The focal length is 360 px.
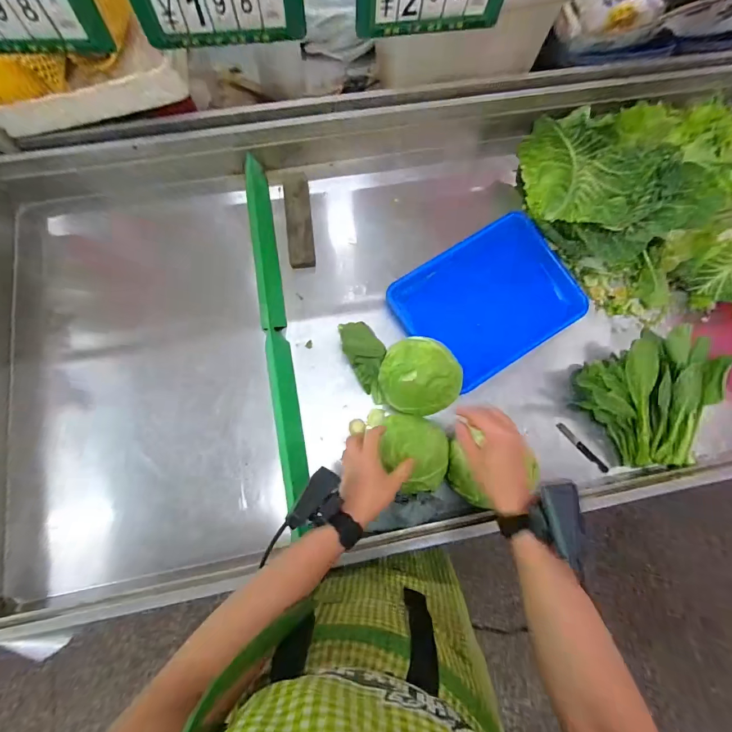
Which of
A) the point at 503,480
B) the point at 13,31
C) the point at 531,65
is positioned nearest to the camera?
the point at 503,480

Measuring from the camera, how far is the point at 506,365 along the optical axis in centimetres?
68.0

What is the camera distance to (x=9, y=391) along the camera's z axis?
24.66 inches

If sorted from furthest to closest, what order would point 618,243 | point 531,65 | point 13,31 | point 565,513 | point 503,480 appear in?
point 531,65 > point 618,243 > point 13,31 > point 503,480 > point 565,513

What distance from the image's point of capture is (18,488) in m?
0.597

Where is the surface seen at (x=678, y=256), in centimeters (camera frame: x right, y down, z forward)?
(61.3, -21.4, 69.7)

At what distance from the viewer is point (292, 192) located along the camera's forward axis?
72.0 cm

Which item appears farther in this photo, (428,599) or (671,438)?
(671,438)

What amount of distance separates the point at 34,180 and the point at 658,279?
3.981ft

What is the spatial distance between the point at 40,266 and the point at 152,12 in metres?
0.492

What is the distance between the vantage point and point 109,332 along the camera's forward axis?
2.399 feet

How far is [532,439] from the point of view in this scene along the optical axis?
2.157 feet

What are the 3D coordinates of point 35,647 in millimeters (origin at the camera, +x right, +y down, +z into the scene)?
(-539, 459, 580)

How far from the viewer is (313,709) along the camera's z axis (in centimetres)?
20.5

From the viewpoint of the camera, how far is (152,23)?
0.514m

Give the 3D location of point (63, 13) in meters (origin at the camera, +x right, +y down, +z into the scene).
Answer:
(-0.415, -0.483, 0.487)

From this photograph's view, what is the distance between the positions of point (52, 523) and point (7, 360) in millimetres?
299

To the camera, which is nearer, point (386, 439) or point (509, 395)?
point (386, 439)

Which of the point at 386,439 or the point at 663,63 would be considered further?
the point at 663,63

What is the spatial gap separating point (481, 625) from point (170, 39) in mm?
1126

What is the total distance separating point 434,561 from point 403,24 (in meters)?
0.911

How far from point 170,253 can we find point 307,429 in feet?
1.664

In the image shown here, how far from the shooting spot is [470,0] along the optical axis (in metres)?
0.546
